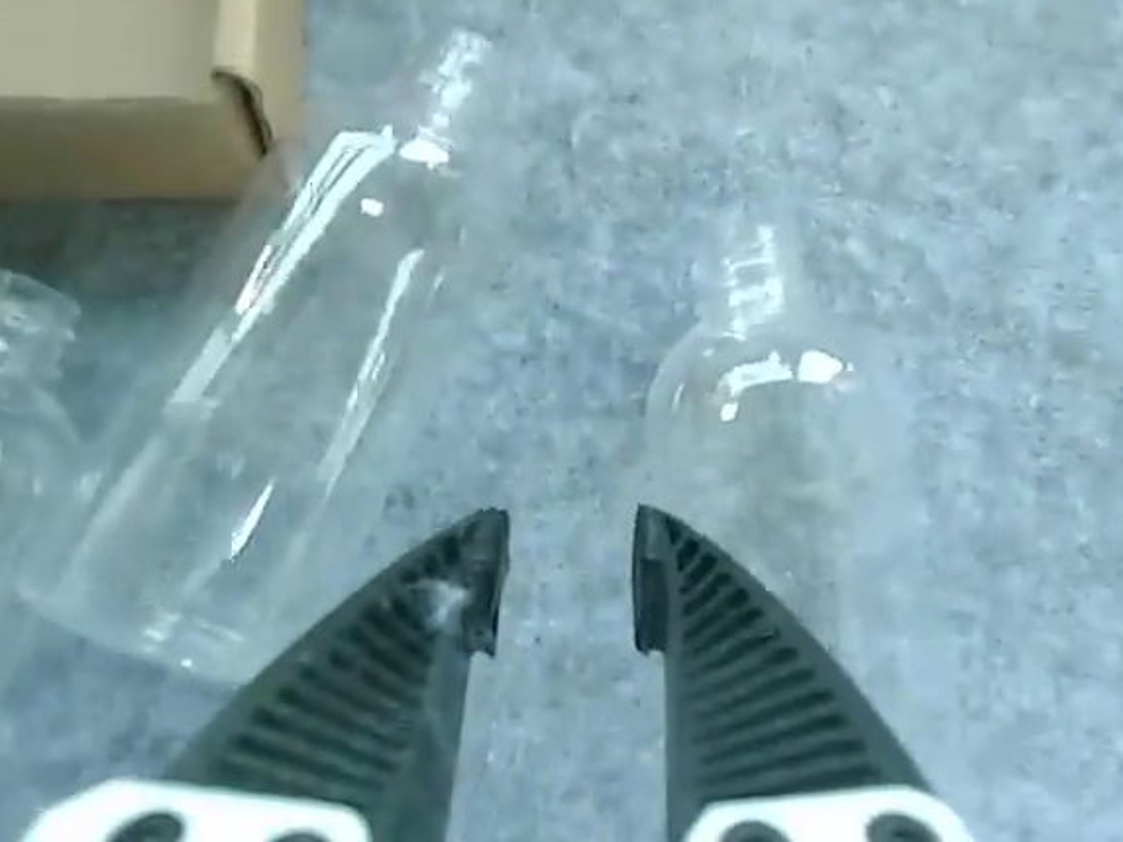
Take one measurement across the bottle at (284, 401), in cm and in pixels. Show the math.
Physical span ≈ 12.0 cm
Edges: (132, 652), (473, 92)
Span in pixels = √((473 - 132)² + (652 - 92)²) = 656 px
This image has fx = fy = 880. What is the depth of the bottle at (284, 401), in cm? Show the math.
Distance from the camera = focal length · physical span / span in pixels = 880 · 12.0 / 656 = 16.1 cm
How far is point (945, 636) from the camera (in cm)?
16.2
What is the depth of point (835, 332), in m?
0.175
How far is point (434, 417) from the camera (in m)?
0.162
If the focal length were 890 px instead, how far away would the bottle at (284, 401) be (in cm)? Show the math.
Distance from the camera = focal length · physical span / span in pixels = 890 · 12.0 / 656 = 16.3 cm
